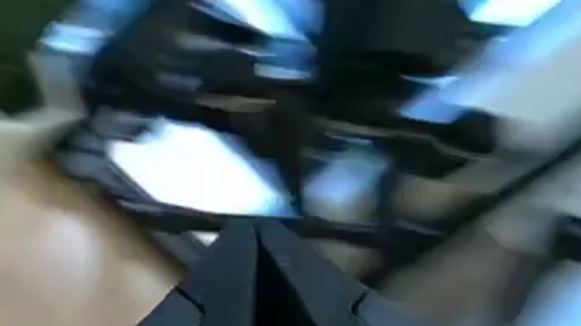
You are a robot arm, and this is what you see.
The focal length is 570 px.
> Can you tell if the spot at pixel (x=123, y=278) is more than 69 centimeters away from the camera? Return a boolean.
false
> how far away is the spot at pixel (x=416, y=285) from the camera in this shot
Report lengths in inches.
Looks like 26.5 inches.
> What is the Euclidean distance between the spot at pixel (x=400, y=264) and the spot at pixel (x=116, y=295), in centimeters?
Just about 31.9 centimeters.
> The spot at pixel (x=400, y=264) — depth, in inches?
It's about 25.9 inches away.
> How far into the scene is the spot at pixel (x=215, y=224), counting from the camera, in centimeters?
Somewhere near 61.2 centimeters.
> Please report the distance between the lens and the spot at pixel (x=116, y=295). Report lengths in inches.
19.8 inches, roughly.
